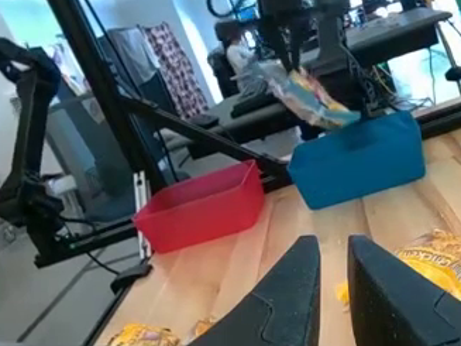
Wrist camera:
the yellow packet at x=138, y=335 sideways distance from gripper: 15.6 cm to the left
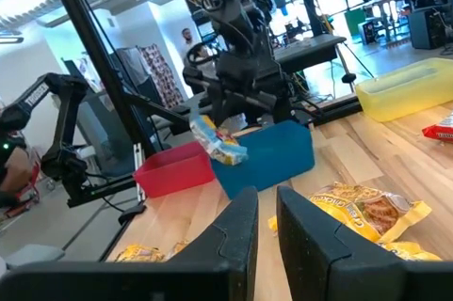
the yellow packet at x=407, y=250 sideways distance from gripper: 13.6 cm to the right
